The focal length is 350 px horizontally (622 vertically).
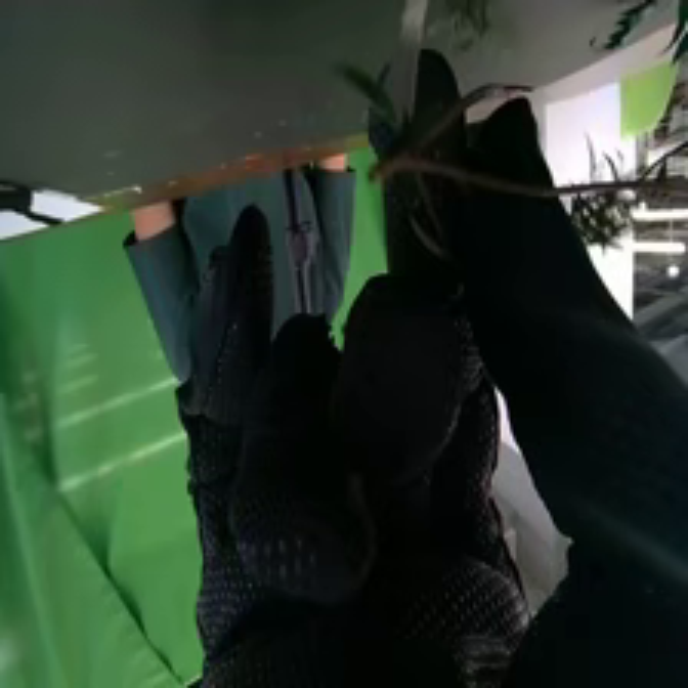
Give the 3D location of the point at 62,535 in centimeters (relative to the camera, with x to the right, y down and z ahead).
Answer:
(-97.2, 37.3, 117.6)

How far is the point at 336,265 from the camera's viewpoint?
2.986 ft

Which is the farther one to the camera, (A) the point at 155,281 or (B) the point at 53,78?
(A) the point at 155,281

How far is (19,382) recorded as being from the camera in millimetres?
1108

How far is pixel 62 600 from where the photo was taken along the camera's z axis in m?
1.201

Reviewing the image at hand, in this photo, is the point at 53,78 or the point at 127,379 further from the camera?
the point at 127,379

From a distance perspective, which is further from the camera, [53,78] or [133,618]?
[133,618]

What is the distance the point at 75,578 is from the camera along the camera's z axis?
1205 millimetres

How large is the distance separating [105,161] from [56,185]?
39 mm

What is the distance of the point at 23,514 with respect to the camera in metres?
1.130

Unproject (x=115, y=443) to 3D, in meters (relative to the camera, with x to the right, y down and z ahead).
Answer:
(-0.814, 0.201, 1.208)

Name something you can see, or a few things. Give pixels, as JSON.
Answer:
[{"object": "thin brown stem", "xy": [496, 182]}]

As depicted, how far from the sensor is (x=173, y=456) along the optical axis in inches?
50.56

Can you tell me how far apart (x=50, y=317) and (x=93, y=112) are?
131.7cm

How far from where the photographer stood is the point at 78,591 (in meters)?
1.212

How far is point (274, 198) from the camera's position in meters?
0.801

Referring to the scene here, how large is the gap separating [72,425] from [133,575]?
374 millimetres

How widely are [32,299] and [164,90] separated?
135.1 centimetres
